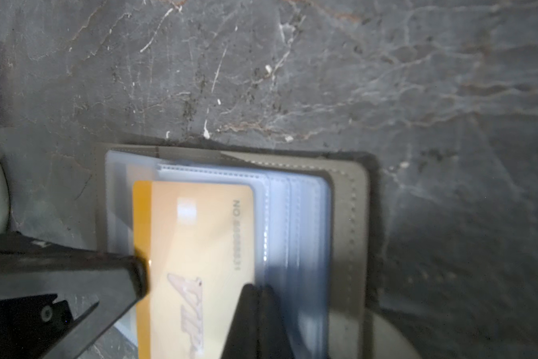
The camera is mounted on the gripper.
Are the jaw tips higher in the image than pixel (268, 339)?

yes

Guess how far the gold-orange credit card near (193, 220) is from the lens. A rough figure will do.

105 millimetres

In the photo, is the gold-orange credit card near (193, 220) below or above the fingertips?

above

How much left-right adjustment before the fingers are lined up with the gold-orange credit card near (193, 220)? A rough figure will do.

left: 27 millimetres

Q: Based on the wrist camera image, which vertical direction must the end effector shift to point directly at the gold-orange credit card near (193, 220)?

up

